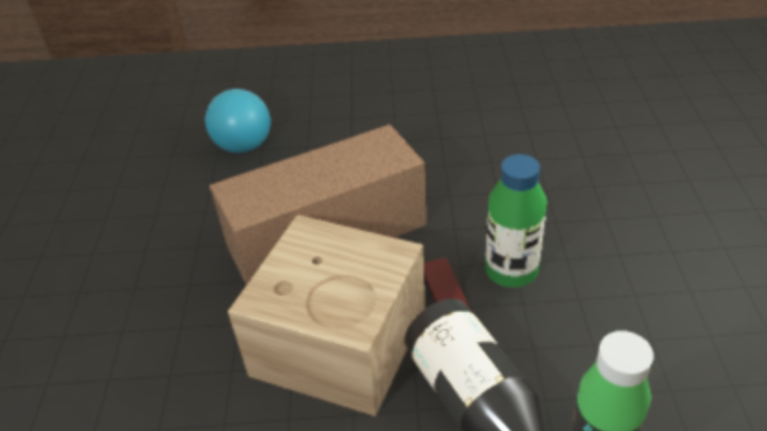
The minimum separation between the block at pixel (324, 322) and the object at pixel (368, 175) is 0.4 in.
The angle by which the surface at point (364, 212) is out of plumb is 0 deg.
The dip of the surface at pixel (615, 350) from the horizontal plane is 0 deg.
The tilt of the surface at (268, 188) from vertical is 90 deg.
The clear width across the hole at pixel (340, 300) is 2.0 in.
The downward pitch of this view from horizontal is 42 deg.
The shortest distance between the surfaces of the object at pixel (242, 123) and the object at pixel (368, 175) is 4.3 in.
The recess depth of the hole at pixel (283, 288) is 0.2 in.
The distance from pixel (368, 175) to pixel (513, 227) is 5.4 in.
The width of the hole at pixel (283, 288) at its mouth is 0.6 in.
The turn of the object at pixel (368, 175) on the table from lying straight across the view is 27 deg.
